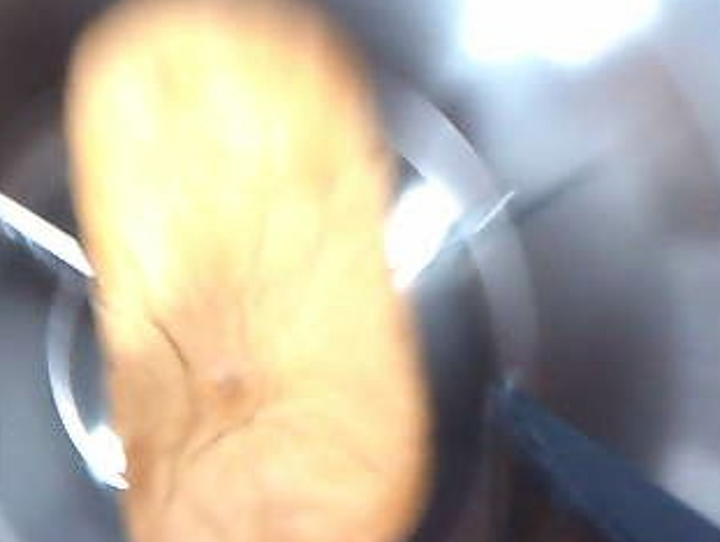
### Say which is more distant from the camera: the orange-brown potato @ (253, 290) or pixel (681, 510).
The farther one is the orange-brown potato @ (253, 290).

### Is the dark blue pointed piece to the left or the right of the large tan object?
To its right

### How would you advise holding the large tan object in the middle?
Grip its sides gently but firmly

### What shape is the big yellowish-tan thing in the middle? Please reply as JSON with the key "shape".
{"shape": "elongated with rounded ends"}

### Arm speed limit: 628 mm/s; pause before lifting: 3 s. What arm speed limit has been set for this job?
628 mm/s

